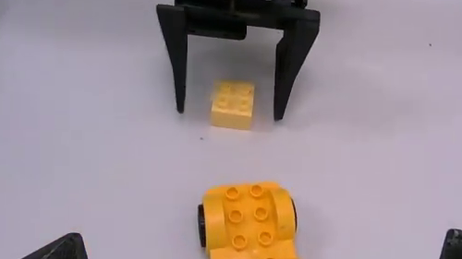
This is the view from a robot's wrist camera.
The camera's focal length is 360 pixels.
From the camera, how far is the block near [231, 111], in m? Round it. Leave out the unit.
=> 0.29
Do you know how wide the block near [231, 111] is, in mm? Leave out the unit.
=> 32
